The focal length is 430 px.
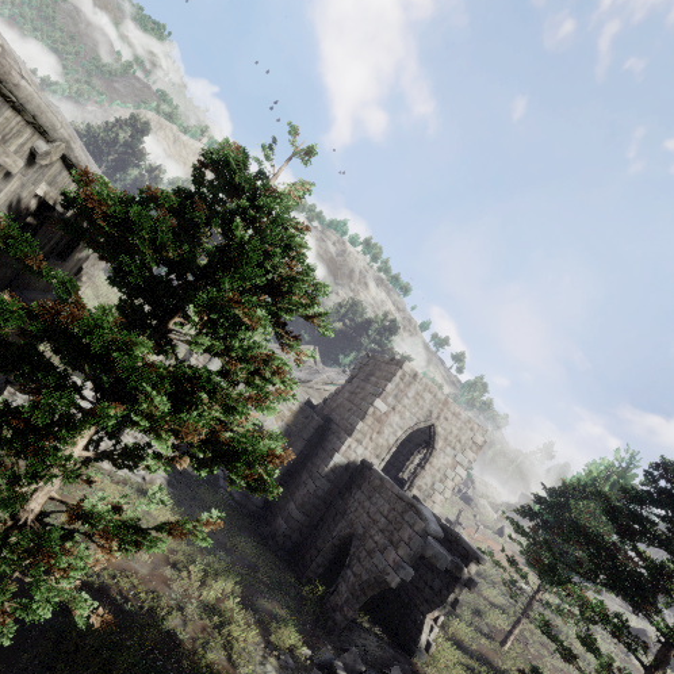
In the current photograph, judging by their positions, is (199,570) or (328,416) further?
(328,416)

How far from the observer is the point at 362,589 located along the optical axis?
1383 cm

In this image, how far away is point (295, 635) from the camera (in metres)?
12.7

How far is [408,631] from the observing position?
1549 centimetres

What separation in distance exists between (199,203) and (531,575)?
42431mm

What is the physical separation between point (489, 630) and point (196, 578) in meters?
15.4

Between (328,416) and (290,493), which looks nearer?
(290,493)

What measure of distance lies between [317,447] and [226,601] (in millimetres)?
8731

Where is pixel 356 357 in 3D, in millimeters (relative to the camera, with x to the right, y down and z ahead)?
(2382, 2699, 54843)

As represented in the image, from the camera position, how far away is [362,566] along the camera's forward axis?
14.6m

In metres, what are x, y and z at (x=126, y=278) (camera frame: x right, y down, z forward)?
(-3.12, -0.86, 6.31)

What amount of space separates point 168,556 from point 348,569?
600 centimetres

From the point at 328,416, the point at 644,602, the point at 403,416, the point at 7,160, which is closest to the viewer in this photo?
the point at 7,160

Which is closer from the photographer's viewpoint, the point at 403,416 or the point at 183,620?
the point at 183,620

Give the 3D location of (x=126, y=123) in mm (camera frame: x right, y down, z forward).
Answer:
(-27148, -27362, 54924)

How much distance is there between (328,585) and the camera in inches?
685

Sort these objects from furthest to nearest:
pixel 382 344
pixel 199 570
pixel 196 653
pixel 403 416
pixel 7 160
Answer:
1. pixel 382 344
2. pixel 403 416
3. pixel 199 570
4. pixel 196 653
5. pixel 7 160

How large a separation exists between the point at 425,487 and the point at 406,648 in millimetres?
6557

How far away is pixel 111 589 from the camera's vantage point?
35.2 feet

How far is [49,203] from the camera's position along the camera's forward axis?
310 inches

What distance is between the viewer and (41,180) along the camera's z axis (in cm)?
677

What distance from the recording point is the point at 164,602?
36.2 ft

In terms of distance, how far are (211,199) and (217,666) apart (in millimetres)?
10429
